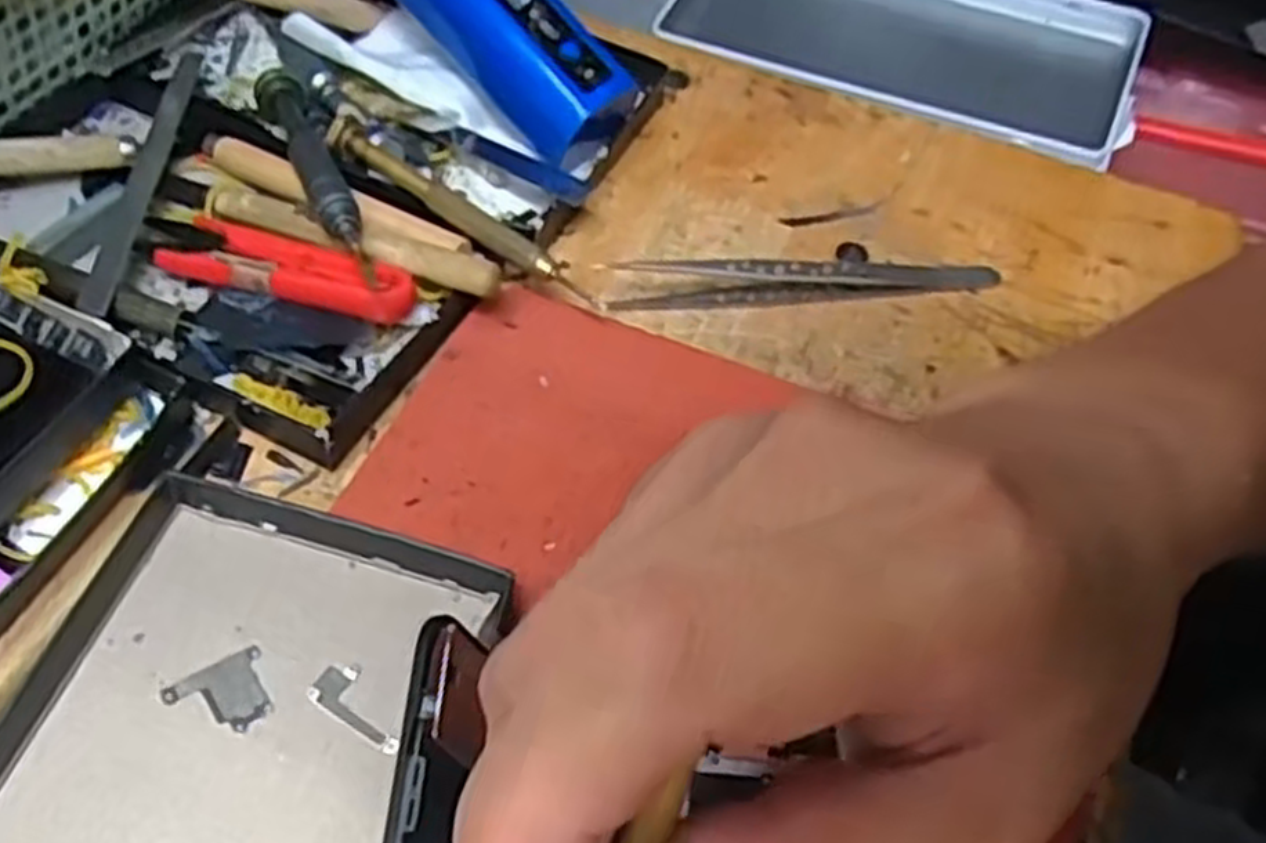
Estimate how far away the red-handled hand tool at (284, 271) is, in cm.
32.2
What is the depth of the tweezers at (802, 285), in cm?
33.6
